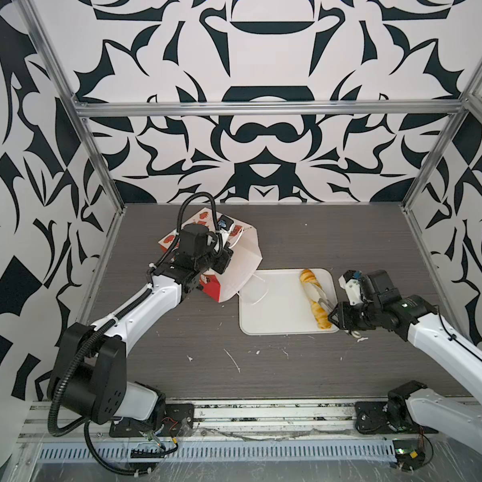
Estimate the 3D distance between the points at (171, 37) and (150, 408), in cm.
90.8
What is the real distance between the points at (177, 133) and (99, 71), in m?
0.279
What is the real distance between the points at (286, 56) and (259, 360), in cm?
85.6
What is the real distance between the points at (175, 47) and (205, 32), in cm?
9.4
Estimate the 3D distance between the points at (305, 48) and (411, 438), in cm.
103.5
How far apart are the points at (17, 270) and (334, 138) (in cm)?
102.2
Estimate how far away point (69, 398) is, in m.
0.431
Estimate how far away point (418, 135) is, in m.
1.040
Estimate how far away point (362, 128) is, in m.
1.020
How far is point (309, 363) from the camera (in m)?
0.844
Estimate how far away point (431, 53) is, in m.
0.850
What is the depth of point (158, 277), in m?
0.602
